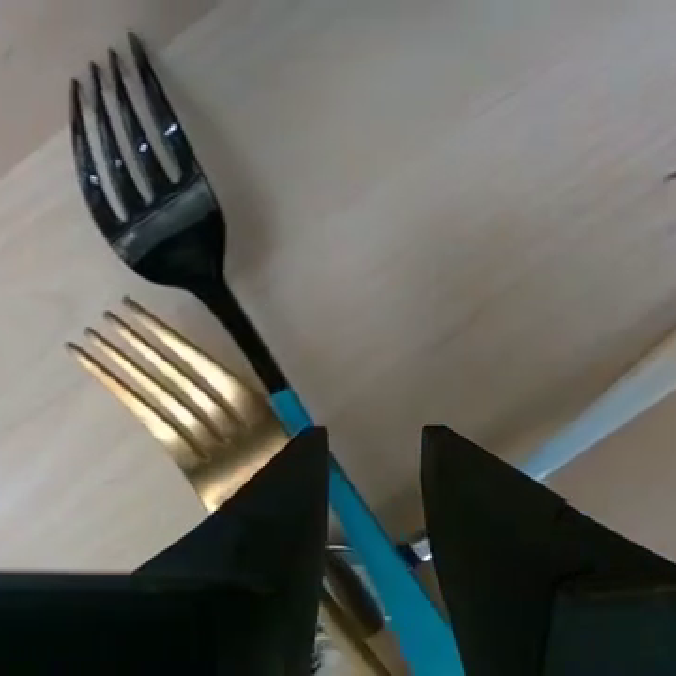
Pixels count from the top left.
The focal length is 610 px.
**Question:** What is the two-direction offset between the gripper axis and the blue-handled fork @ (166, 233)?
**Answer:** Left by 3.9 cm, up by 3.6 cm.

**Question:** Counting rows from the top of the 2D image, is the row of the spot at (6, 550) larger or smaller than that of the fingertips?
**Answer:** Larger.

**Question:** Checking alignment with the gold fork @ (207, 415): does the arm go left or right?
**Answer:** Left.

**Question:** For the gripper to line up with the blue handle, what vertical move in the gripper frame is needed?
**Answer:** Down by 3.6 cm.

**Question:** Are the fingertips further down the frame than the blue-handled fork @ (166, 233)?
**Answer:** Yes.

